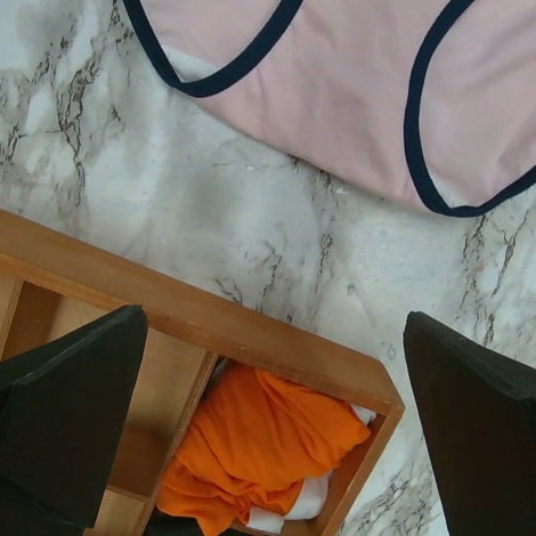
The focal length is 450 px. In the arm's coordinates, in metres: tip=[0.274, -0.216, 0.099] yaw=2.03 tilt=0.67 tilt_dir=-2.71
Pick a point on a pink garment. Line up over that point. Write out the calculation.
Pink garment: at (441, 99)
Where the gripper would land: (273, 270)
Error right in the image: about 0.081 m
Error up in the image: about 0.083 m
Image right, in the arm's axes = (cos(yaw), sin(yaw)) = (cos(2.03), sin(2.03)) = (-0.443, 0.896)
Image up, in the arm's axes = (-sin(yaw), cos(yaw)) = (-0.896, -0.443)
Move = error right * image right + error up * image up = 0.081 * (-0.443, 0.896) + 0.083 * (-0.896, -0.443) = (-0.110, 0.036) m
Target = tip + move = (0.274, -0.216) + (-0.110, 0.036) = (0.164, -0.180) m
Length of the move = sqrt((-0.110)^2 + 0.036^2) = 0.116 m
Lined up before the move (within 0.02 m)? 0.116 >= 0.02, so no
